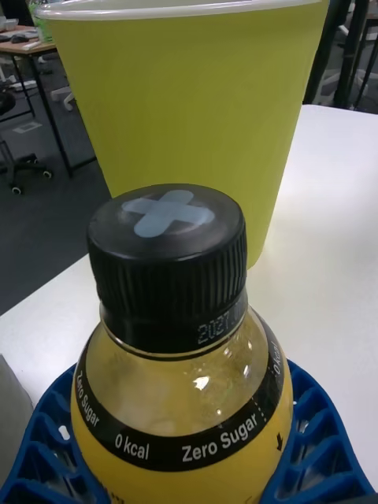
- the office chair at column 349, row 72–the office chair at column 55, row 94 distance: 272.1 centimetres
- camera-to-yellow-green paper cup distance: 17.7 centimetres
